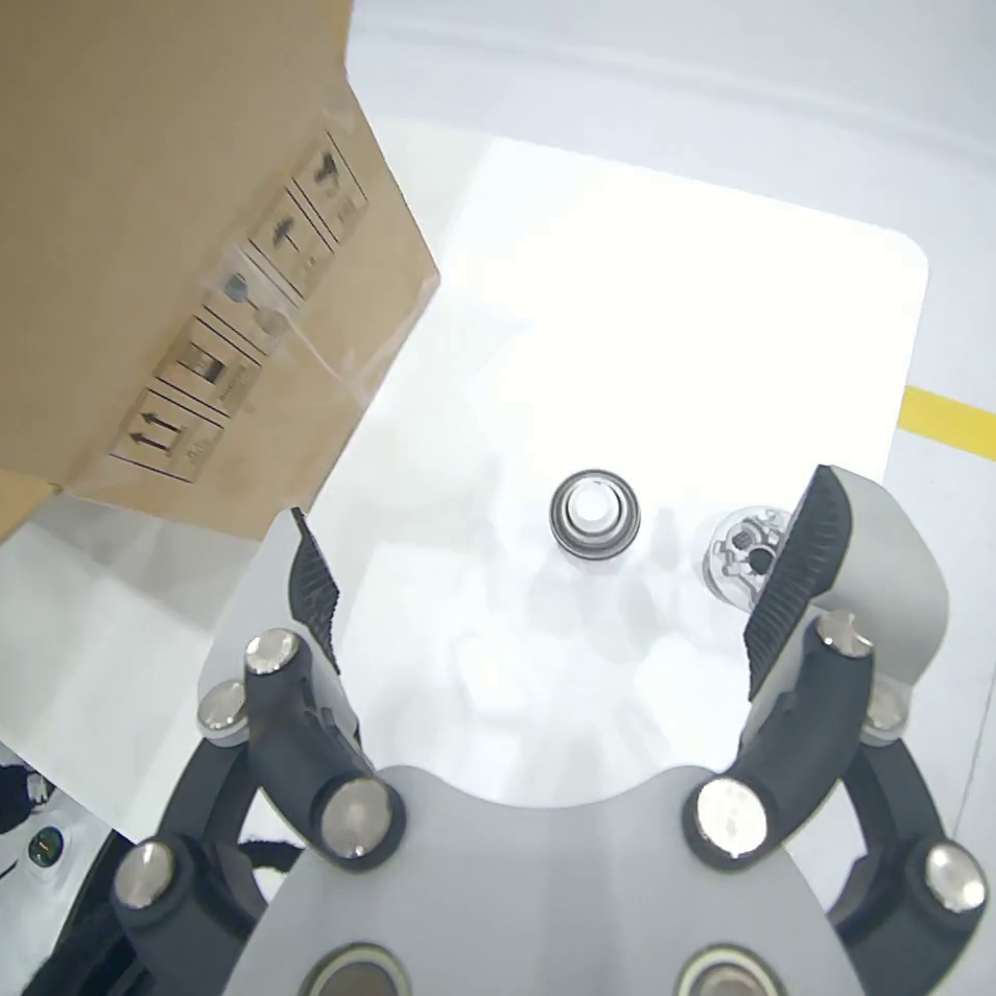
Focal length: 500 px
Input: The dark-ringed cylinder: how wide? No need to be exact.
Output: 42 mm
